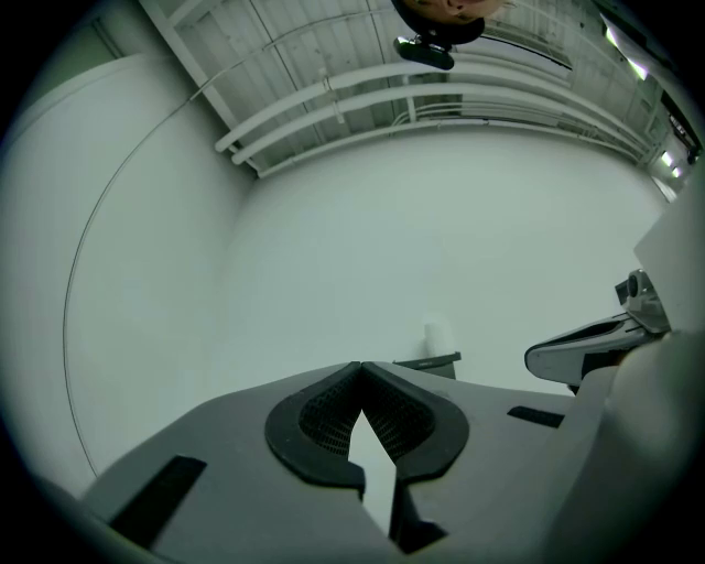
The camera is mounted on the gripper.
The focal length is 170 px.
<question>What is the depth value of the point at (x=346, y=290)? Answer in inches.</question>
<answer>25.0</answer>
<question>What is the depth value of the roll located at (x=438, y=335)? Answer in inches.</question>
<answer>19.3</answer>
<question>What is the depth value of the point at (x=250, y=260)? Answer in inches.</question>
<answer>32.9</answer>
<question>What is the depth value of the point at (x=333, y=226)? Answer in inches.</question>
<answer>30.7</answer>
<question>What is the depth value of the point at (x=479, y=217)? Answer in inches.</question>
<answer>24.2</answer>
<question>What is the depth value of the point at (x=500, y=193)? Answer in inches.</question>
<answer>25.0</answer>
